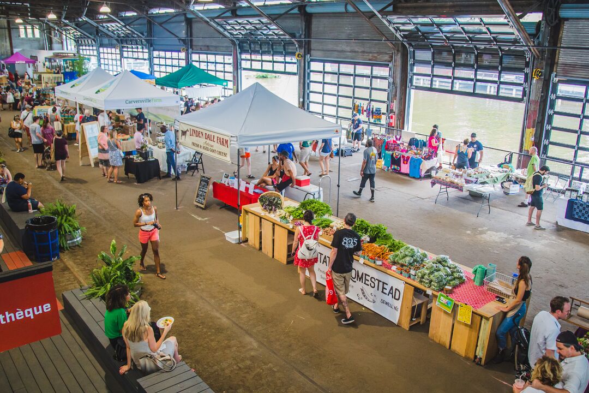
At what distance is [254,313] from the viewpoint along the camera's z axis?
23.5 ft

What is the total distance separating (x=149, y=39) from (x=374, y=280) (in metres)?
31.8

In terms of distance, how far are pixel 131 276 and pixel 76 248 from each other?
8.76 feet

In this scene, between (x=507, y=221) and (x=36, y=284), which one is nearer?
(x=36, y=284)

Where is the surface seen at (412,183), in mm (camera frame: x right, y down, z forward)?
(3667, -400, 14922)

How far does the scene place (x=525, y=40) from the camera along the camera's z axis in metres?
13.6

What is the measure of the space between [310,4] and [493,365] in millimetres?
17929

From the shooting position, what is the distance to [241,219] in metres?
9.67

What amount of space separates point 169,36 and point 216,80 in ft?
43.4

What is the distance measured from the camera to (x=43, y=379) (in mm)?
5371

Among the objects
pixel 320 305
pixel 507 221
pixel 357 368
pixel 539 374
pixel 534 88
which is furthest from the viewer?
pixel 534 88

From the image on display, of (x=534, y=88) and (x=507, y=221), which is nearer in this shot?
(x=507, y=221)

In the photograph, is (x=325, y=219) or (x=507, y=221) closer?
(x=325, y=219)

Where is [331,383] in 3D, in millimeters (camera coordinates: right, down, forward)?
(435, 2214, 5652)

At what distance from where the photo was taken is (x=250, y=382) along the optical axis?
5.66 m

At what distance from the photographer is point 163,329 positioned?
582 cm

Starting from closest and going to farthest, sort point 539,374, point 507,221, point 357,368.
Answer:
point 539,374, point 357,368, point 507,221

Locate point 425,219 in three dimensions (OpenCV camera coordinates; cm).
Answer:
(316, 55, 1157)

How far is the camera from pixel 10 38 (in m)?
48.3

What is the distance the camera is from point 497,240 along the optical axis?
10.3m

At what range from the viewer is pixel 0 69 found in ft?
134

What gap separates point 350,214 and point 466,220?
5.83 metres

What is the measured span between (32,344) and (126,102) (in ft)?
33.2
